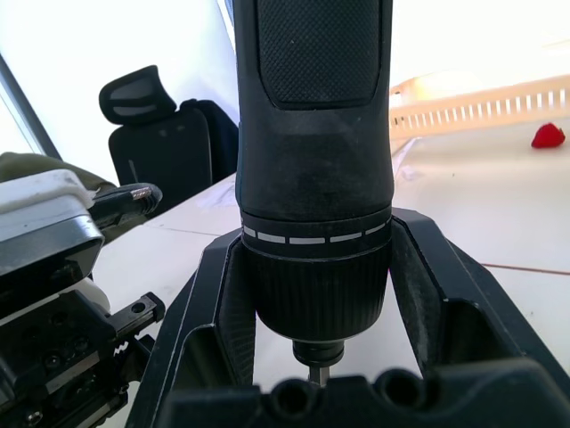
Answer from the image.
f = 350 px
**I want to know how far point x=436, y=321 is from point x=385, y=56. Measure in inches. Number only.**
2.1

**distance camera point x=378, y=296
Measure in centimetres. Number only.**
8.7

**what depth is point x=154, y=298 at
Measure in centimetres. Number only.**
15.5

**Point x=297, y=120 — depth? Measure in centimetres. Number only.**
6.9

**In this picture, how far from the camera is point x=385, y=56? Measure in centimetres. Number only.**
7.1

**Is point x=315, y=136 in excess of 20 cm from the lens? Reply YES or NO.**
NO

